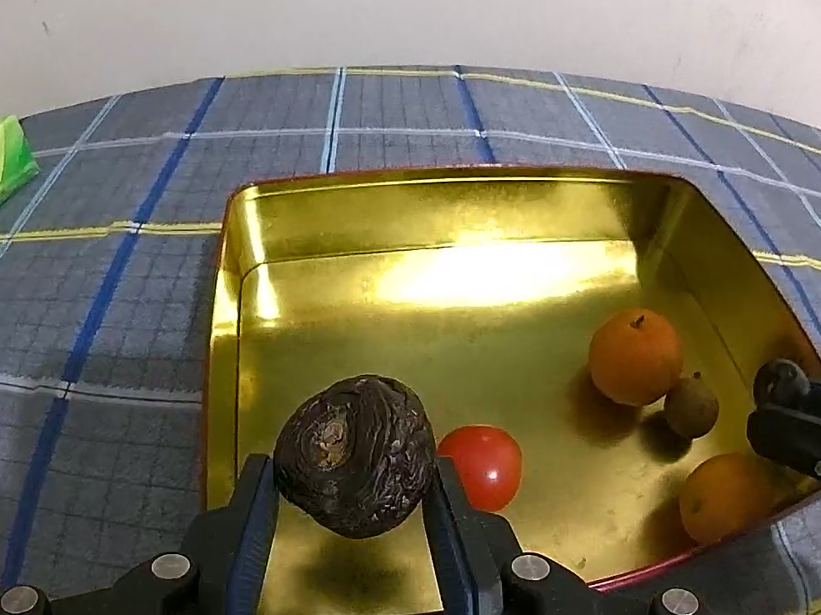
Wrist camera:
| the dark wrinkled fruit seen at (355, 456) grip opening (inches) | 1.4 |
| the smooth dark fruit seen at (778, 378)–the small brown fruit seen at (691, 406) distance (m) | 0.041 |
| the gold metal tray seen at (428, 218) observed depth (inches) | 9.4 |
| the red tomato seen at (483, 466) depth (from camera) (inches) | 6.0 |
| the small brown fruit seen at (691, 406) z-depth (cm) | 17.0 |
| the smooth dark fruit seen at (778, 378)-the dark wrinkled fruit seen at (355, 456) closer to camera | dark wrinkled fruit |
